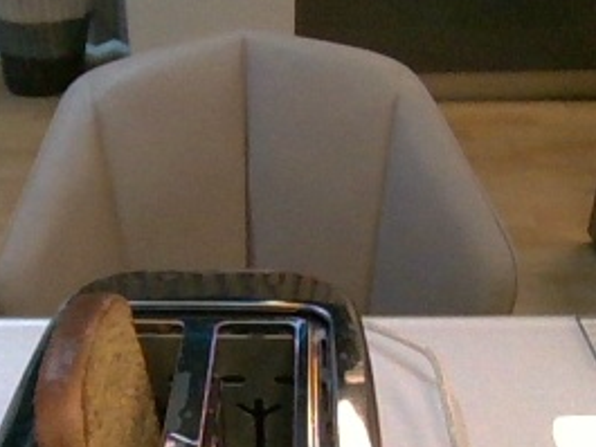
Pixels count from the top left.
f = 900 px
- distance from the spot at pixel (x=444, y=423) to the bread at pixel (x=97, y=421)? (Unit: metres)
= 0.379
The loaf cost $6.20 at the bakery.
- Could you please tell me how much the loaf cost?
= It cost $6.20.
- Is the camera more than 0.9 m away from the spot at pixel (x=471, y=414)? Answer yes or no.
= no
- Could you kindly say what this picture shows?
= It shows a shiny toaster and a piece of bread on a white table, with a padded chair behind it.
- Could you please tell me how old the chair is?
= Sorry, the photo can't show that.
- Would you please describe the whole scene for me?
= A shiny toaster sits on a white table, with a slice of bread leaning at its left side. Behind the table is a padded, greyish chair with vertical seams. A brownish floor and some dark objects can be seen in the background.
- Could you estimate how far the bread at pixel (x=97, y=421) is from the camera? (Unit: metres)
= 0.318
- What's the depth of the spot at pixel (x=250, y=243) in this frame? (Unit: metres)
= 0.955
